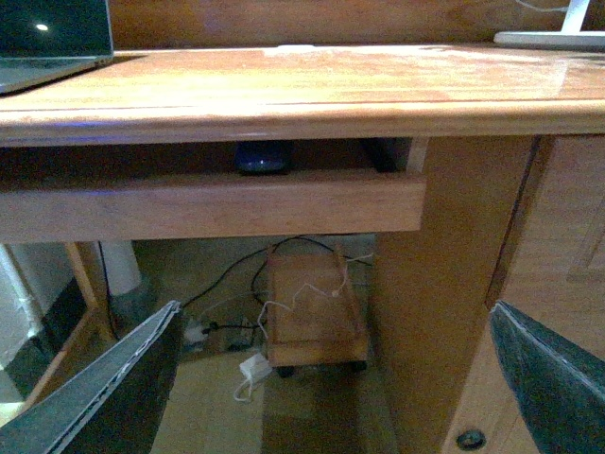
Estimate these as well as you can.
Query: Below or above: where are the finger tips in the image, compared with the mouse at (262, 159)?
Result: The finger tips appear below the mouse at (262, 159) in the image.
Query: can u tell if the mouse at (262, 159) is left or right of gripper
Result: I'm going with left.
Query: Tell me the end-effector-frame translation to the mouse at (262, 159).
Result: It's 4.3 cm to the left, 3.6 cm down and 22.7 cm forward in the gripper's frame.
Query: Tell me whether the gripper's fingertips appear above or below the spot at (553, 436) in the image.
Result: The gripper's fingertips appear above the spot at (553, 436) in the image.
